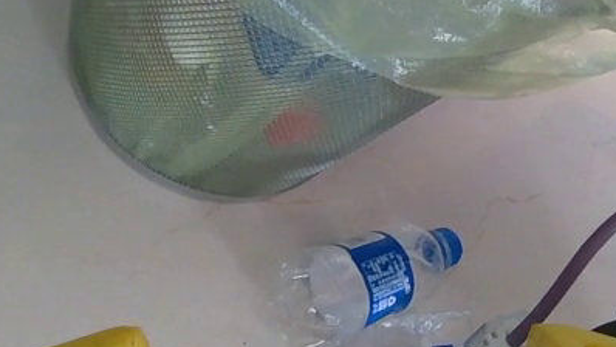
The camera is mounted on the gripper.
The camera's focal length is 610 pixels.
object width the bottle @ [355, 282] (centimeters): 5
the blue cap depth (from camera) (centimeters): 44
